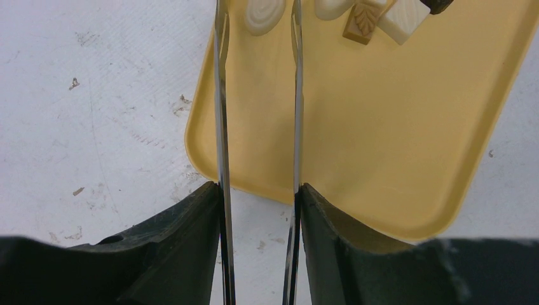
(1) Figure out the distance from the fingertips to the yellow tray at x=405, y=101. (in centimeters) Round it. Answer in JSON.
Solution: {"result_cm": 14}
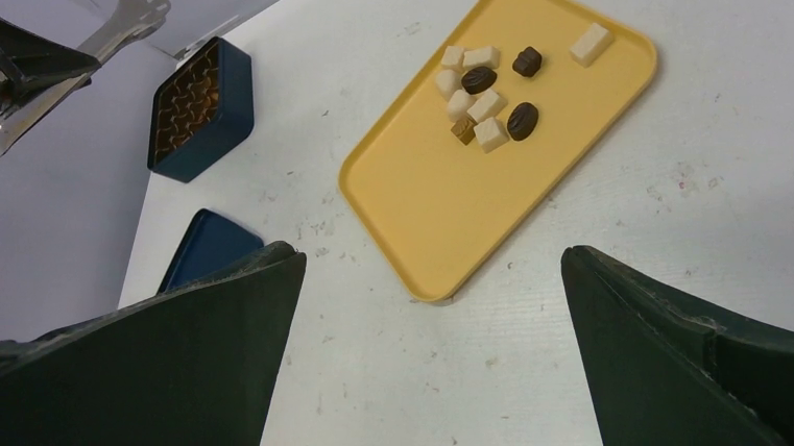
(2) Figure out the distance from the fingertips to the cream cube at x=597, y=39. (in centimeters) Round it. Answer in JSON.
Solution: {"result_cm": 32}
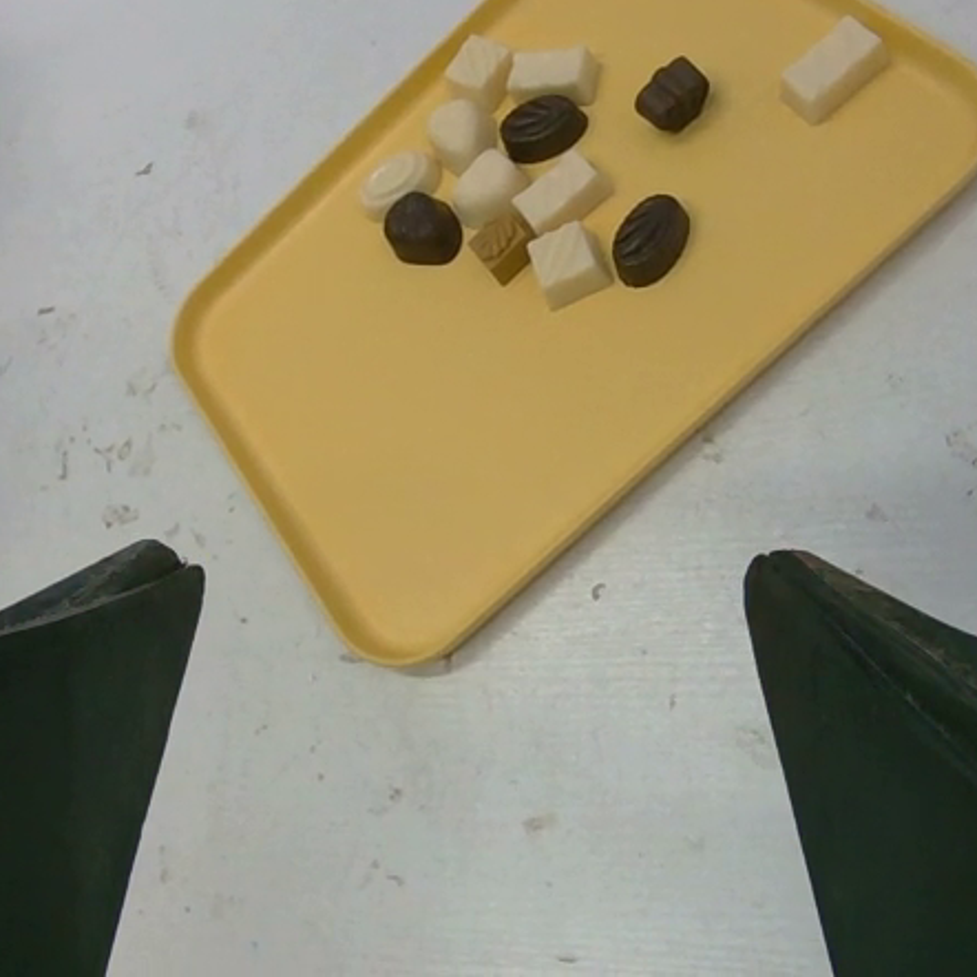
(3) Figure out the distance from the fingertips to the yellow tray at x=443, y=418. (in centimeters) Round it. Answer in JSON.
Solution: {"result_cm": 24}
